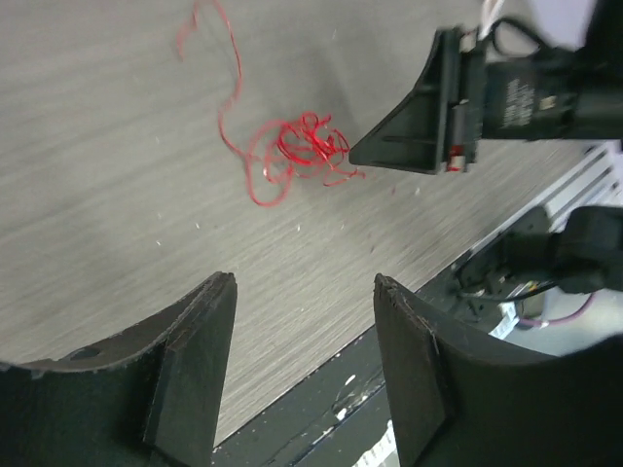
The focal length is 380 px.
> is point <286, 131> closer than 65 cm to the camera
yep
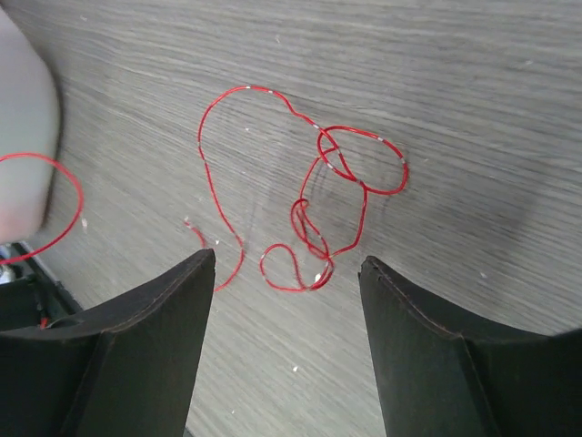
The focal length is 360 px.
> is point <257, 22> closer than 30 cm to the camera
yep
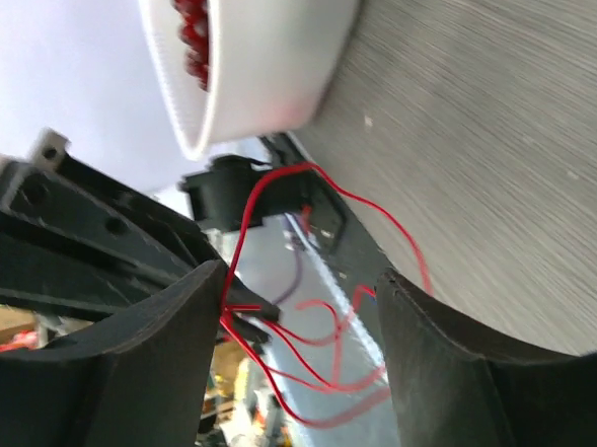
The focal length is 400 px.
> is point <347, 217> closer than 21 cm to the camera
nope
